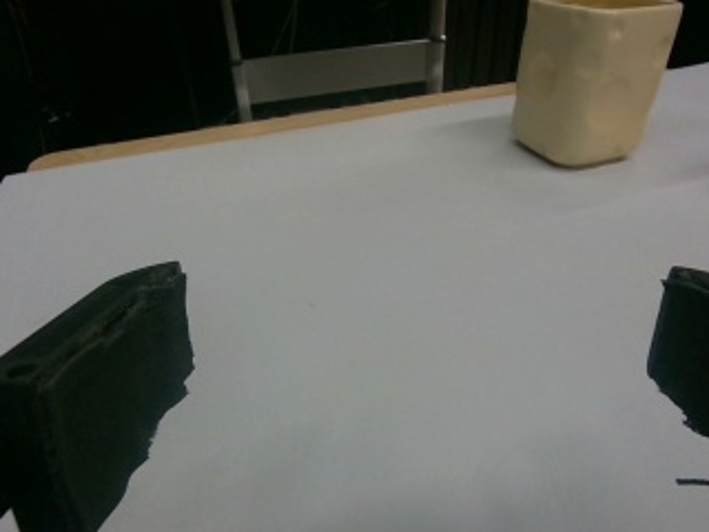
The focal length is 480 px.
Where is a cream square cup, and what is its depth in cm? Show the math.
Position in the image: (597, 43)
Opposite edges: (519, 68), (657, 88)
Size in pixels = sqrt((657 - 519)^2 + (88 - 68)^2) = 139 px
Physical size: about 9.9 cm
Depth = focal length * physical size / size in pixels = 480 * 9.9 / 139 = 34.2 cm
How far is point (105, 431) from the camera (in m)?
0.066
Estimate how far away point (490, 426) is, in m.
0.187
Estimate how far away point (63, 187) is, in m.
0.361
